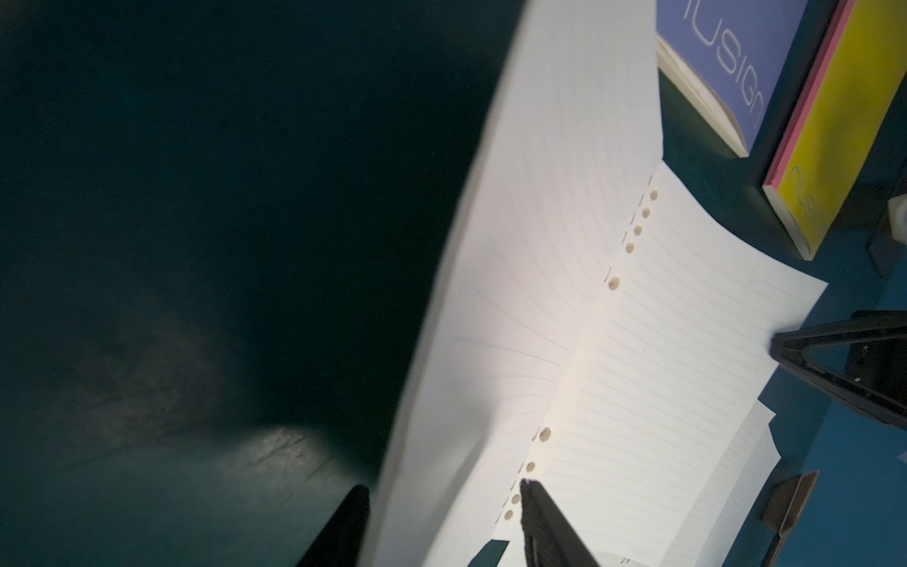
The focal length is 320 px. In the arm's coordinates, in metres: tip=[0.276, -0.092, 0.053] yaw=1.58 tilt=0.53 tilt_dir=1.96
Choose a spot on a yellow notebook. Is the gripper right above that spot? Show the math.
Yellow notebook: pixel (820, 174)
Where the gripper would land: (400, 405)
Gap right in the image ≈ 0.330 m
Gap up in the image ≈ 0.093 m
Image right, in the arm's axes = (cos(yaw), sin(yaw)) = (cos(1.58), sin(1.58)) = (-0.009, 1.000)
Image up, in the arm's axes = (-sin(yaw), cos(yaw)) = (-1.000, -0.009)
Move = gap right × image right + gap up × image up = 0.330 × (-0.009, 1.000) + 0.093 × (-1.000, -0.009) = (-0.096, 0.329) m
New position = tip + move = (0.276, -0.092) + (-0.096, 0.329) = (0.180, 0.237) m
Distance to move = √((-0.096)² + 0.329²) = 0.343 m
Lined up (within 0.02 m)? 0.343 ≥ 0.02, so no
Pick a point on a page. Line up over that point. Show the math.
Page: pixel (647, 416)
Where the gripper would land: (400, 405)
Gap right in the image ≈ 0.155 m
Gap up in the image ≈ -0.047 m
Image right, in the arm's axes = (cos(yaw), sin(yaw)) = (cos(1.58), sin(1.58)) = (-0.009, 1.000)
Image up, in the arm's axes = (-sin(yaw), cos(yaw)) = (-1.000, -0.009)
Move = gap right × image right + gap up × image up = 0.155 × (-0.009, 1.000) + (-0.047) × (-1.000, -0.009) = (0.046, 0.155) m
New position = tip + move = (0.276, -0.092) + (0.046, 0.155) = (0.322, 0.063) m
Distance to move = √(0.046² + 0.155²) = 0.162 m
Lined up to begin with (within 0.02 m)? 0.162 ≥ 0.02, so no
